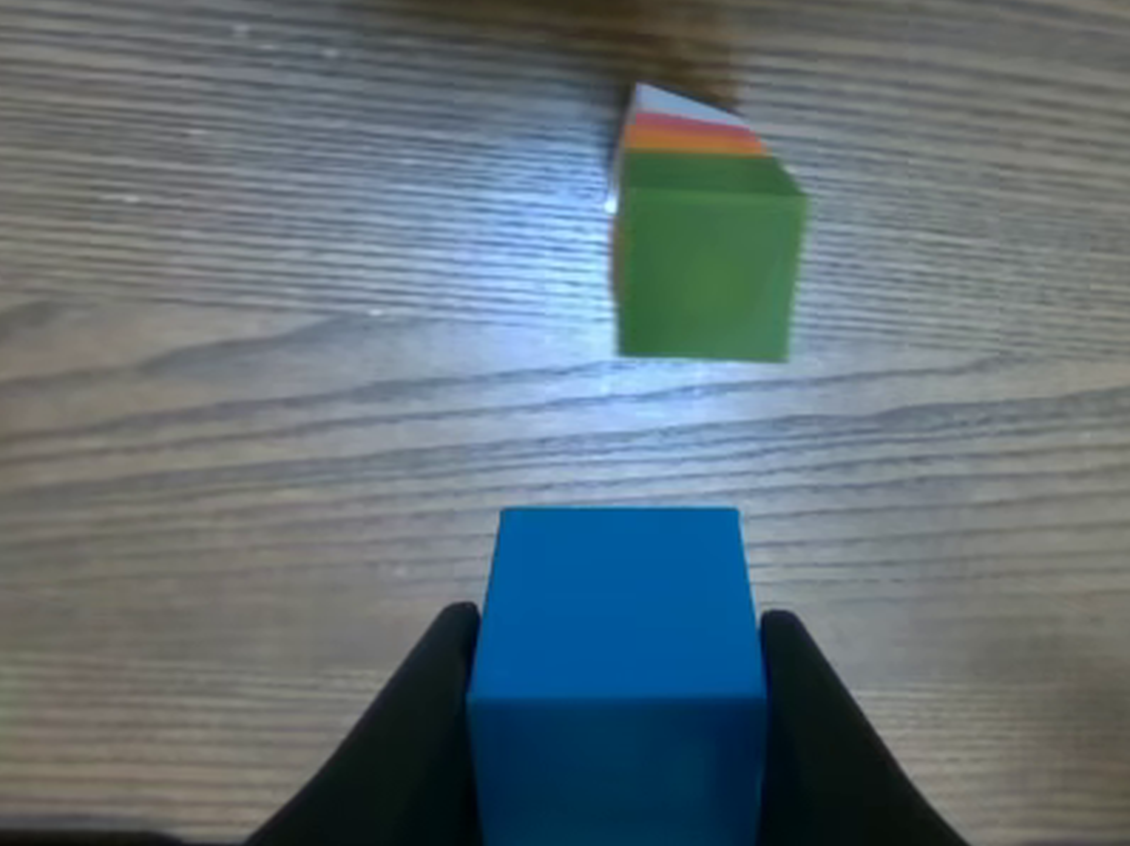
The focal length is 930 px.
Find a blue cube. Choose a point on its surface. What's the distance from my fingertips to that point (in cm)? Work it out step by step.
Where the fingertips would meet: pixel (634, 659), depth ≈ 9.9 cm
Blue cube: pixel (620, 691), depth ≈ 7.8 cm
Forward = object depth - fingertip depth = 7.8 - 9.9 = -2.1 cm
Right of the fingertips ≈ -0.1 cm
Down from the fingertips ≈ -0.4 cm
Straight-line distance = √(forward² + right² + down²) = √((-2.1)² + (-0.1)² + (-0.4)²) = 2.1 cm
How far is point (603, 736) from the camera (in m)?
0.078
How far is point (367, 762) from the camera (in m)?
0.066
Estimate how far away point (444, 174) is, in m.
0.228
